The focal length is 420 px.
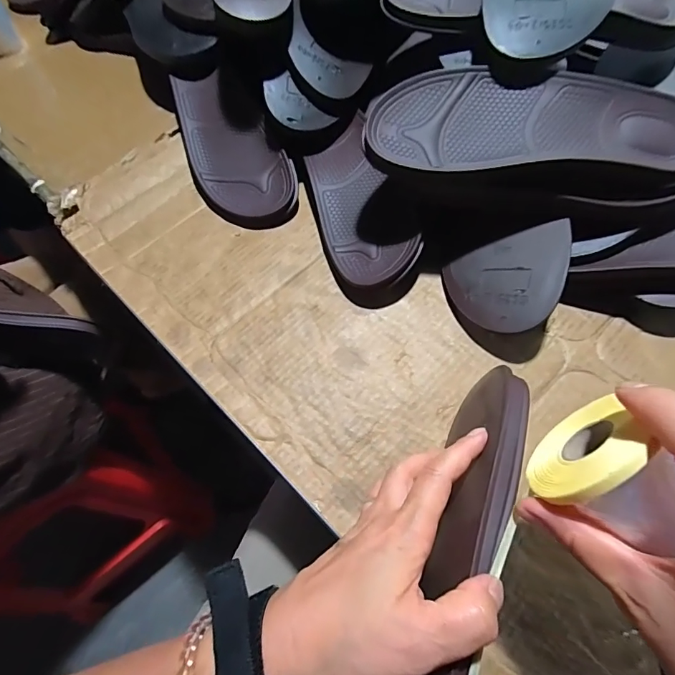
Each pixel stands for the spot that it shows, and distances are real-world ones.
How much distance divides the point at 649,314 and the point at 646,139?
5.65 inches

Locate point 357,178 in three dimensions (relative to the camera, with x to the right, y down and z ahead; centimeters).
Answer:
(1.8, -16.3, 44.5)

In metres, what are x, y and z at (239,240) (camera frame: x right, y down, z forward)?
(-0.105, -0.101, 0.442)

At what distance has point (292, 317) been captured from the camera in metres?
0.39

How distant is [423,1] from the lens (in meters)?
0.41

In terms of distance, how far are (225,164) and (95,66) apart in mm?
311

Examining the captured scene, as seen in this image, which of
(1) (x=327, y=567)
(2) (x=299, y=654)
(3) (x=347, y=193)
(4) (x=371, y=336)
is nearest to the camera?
(2) (x=299, y=654)

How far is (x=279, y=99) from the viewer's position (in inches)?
17.22

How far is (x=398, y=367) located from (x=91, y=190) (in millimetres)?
393

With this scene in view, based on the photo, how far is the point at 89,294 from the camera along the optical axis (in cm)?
58.2

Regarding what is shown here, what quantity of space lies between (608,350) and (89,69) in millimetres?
729

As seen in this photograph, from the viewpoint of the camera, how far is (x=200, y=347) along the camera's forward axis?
379 mm

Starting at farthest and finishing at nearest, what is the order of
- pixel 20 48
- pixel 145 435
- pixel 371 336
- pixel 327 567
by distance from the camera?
pixel 145 435 > pixel 20 48 > pixel 371 336 > pixel 327 567

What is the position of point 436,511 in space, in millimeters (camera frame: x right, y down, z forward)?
(52, 95, 222)

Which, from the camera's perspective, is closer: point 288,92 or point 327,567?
point 327,567

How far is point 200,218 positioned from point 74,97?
0.31 metres

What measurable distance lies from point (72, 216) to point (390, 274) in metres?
0.35

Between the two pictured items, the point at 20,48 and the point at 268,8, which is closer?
the point at 268,8

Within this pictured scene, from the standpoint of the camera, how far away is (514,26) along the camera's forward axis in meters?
0.36

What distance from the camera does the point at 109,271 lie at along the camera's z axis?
423 millimetres

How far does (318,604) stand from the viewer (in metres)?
0.19

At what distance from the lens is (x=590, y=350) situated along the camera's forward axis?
1.226 ft

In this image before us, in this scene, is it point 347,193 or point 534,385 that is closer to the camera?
point 534,385
